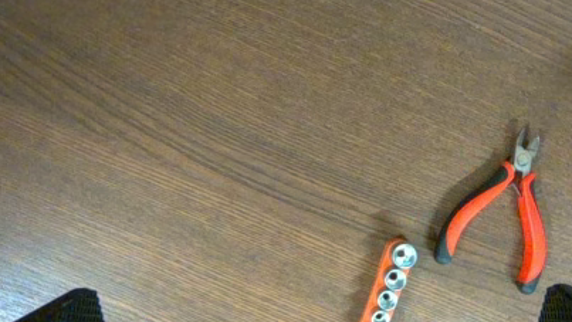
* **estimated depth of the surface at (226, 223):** 32.2 cm.
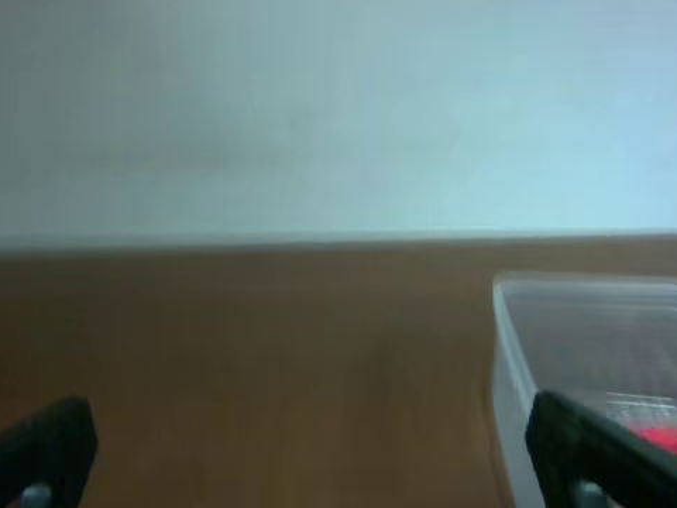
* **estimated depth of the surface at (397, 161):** 60.1 cm.
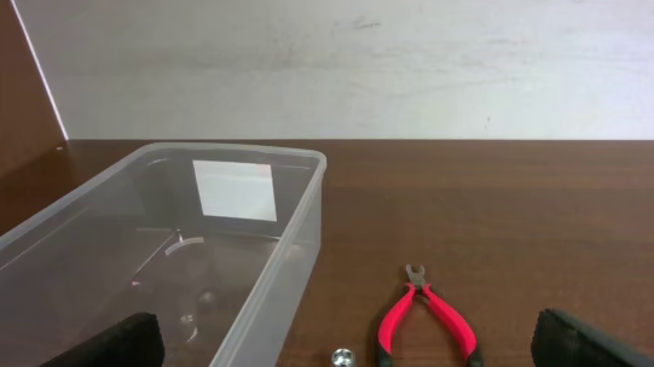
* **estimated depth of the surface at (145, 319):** 9.2 cm.
